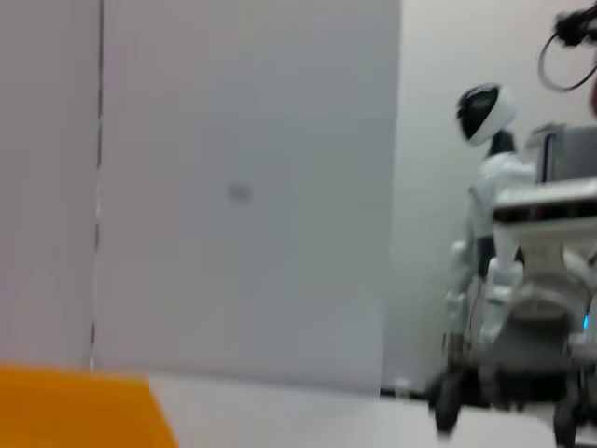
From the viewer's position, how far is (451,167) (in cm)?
232.5

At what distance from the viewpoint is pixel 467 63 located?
2324 mm

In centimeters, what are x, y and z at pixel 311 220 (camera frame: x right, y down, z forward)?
(2.4, -0.7, 73.5)

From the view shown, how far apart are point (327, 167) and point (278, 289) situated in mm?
172

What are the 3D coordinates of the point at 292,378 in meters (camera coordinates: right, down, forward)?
(0.000, 0.200, 0.749)

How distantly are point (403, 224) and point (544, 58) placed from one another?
89.9cm

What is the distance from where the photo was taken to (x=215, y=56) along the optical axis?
0.734m

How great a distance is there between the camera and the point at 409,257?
2.351 m

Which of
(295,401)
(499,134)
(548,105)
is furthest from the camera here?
(548,105)

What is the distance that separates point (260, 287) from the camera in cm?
74.6

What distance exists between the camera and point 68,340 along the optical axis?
2.369 ft

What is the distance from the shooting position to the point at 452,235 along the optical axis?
2.334 metres

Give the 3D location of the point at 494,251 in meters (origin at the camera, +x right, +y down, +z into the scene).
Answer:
(0.664, 0.083, 1.874)

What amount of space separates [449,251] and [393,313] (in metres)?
0.343

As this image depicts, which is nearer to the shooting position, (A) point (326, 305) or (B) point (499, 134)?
(A) point (326, 305)

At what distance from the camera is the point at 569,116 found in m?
2.304

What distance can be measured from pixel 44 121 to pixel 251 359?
38.5cm

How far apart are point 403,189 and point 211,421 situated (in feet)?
6.027

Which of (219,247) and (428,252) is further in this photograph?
(428,252)

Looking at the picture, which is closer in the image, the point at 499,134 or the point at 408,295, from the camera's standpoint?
the point at 499,134

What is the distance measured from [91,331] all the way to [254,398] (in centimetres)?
24.5

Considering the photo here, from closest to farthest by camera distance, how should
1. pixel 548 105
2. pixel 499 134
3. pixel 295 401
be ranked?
pixel 295 401 < pixel 499 134 < pixel 548 105

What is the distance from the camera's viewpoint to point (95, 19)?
74.0 cm
